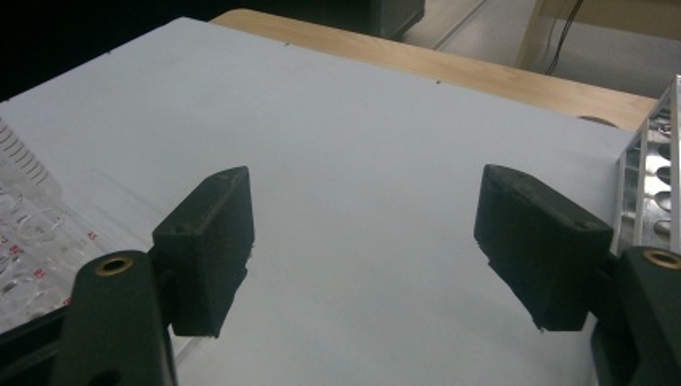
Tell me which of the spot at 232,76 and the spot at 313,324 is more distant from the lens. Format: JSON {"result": "spot at 232,76"}
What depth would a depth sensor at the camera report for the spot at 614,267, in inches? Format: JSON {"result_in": 3}
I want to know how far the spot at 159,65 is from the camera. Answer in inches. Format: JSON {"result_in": 17}
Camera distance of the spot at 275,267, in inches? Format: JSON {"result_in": 9}
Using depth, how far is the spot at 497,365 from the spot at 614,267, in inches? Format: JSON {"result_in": 5}
